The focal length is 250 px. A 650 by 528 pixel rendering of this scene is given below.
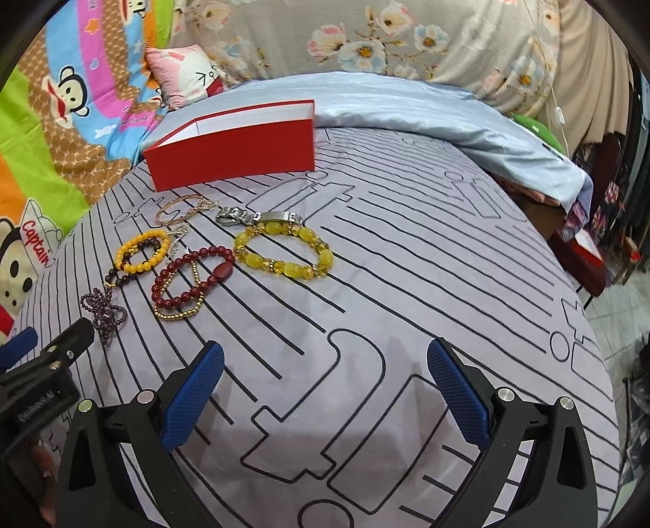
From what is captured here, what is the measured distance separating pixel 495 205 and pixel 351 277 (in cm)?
20.3

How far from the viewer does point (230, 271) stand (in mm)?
177

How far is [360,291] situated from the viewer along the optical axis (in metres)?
0.164

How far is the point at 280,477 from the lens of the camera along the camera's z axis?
88 mm

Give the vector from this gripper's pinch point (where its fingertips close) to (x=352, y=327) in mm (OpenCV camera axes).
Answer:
(14, -4, 17)

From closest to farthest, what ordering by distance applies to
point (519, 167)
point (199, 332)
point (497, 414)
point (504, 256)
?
point (497, 414) < point (199, 332) < point (504, 256) < point (519, 167)

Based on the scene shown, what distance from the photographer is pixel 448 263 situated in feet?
0.582

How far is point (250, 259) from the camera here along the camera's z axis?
181mm

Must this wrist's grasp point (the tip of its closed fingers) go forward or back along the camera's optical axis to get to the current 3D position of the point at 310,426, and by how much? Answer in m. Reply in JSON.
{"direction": "back", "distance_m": 0.022}

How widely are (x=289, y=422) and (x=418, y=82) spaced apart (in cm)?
132.1

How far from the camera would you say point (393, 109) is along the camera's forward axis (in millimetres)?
445

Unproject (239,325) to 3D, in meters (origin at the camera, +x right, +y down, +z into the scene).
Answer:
(-0.054, 0.032, 0.149)

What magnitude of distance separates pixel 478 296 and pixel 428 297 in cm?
4.0

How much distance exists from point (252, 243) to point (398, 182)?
0.173m

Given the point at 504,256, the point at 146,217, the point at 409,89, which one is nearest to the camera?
the point at 504,256

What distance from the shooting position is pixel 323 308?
0.512 ft

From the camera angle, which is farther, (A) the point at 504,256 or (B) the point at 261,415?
(A) the point at 504,256

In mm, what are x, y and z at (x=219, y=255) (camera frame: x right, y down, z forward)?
(-87, -15, 193)

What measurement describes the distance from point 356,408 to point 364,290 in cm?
7.8

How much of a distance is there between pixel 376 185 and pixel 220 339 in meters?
0.216

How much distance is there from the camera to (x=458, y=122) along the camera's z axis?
417 millimetres

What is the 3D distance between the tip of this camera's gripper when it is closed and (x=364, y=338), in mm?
23

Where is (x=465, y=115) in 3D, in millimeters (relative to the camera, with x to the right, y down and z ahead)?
(397, -451, 534)

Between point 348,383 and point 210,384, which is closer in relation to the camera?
point 210,384

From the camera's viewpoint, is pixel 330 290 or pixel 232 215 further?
pixel 232 215

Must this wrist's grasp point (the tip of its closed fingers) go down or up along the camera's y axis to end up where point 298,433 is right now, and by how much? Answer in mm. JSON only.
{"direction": "down", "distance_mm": 41}

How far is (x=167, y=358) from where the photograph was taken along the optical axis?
13.0 cm
